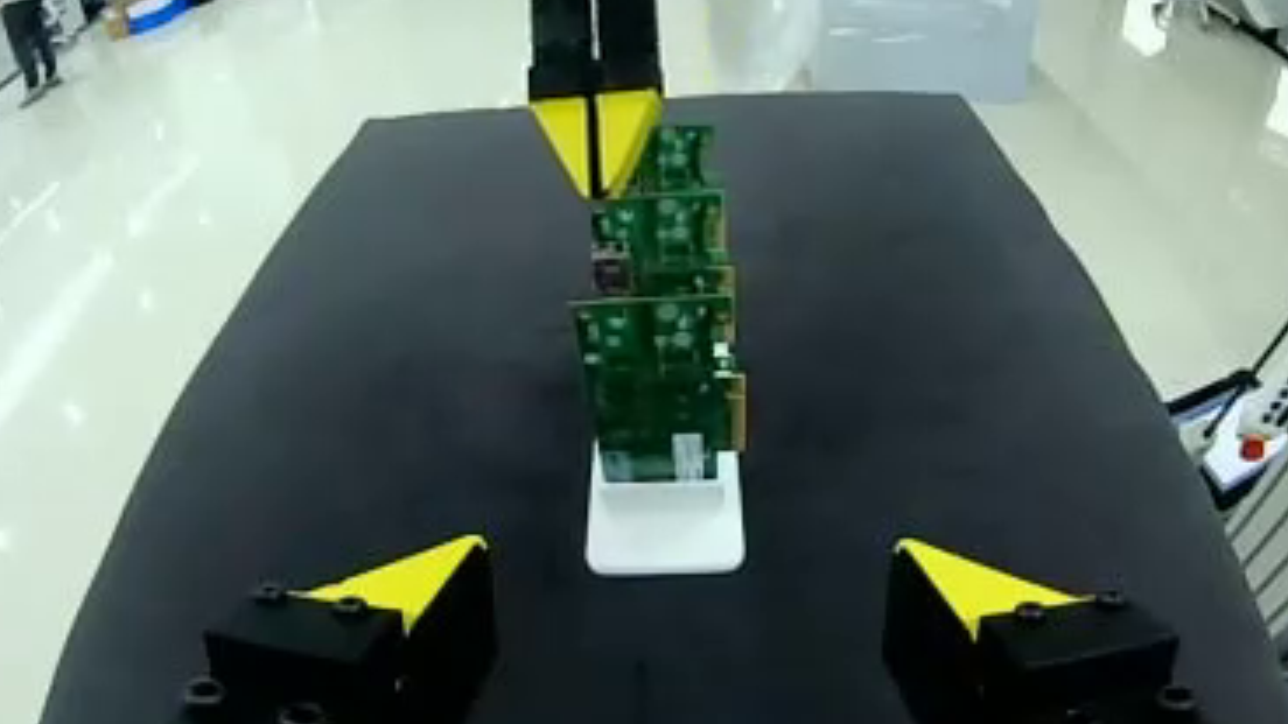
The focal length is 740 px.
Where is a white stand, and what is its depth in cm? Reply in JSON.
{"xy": [645, 526], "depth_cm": 36.7}
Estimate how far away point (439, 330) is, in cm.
49.9
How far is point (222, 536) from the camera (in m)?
0.349
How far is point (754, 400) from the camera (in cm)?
44.6
